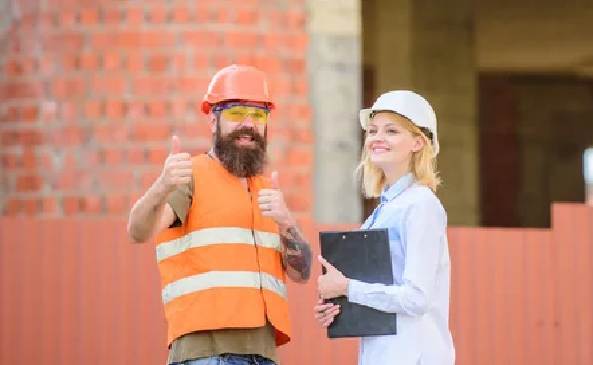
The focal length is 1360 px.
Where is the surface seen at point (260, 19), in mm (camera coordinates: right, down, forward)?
(-238, -1092, 9115)

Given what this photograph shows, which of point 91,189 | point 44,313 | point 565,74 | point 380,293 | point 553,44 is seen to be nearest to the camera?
point 380,293

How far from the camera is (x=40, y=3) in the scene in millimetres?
9217

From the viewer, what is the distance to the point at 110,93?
9.02m

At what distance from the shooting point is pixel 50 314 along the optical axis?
25.1ft

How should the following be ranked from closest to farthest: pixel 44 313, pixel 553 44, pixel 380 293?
pixel 380 293
pixel 44 313
pixel 553 44

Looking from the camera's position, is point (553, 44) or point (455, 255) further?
point (553, 44)

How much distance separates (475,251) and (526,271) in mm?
348

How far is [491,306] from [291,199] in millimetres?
1713

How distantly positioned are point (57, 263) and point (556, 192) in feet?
54.3

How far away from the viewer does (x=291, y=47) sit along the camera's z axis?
9.16 meters

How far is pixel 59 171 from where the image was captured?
9120 mm

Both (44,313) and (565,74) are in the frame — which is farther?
(565,74)

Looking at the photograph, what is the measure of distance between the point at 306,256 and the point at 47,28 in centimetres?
467

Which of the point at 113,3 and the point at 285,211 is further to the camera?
the point at 113,3

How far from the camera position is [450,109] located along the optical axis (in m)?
13.2

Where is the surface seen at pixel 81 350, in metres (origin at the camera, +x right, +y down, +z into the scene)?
(-1.21, 0.94, 7.67)

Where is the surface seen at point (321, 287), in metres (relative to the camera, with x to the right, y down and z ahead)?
(0.09, 0.37, 4.82)

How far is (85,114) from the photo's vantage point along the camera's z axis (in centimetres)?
905

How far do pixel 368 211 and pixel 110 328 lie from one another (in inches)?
267

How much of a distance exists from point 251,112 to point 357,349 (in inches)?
119

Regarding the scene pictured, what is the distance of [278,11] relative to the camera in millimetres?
9153

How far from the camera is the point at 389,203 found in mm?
4810
